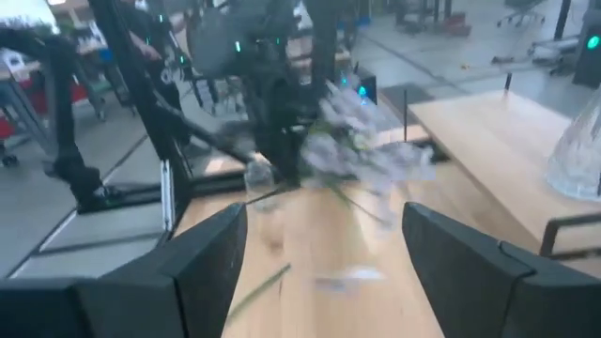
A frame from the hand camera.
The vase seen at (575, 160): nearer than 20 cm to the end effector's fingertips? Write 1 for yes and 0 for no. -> 0
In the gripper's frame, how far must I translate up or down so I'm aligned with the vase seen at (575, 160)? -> 4.8 cm down
